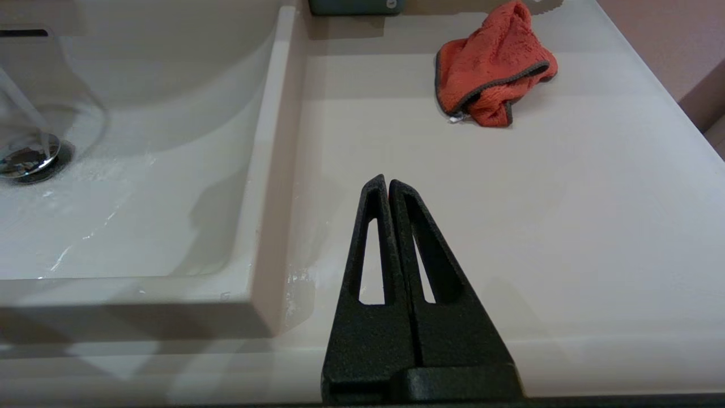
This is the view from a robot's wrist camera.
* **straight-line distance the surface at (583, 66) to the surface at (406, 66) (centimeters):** 18.8
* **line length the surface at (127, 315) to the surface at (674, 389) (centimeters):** 32.8
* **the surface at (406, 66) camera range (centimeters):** 39.0
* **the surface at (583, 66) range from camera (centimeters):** 38.3
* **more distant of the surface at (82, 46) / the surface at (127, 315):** surface at (82, 46)
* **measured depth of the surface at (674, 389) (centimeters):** 22.0
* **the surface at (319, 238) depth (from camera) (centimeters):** 27.3
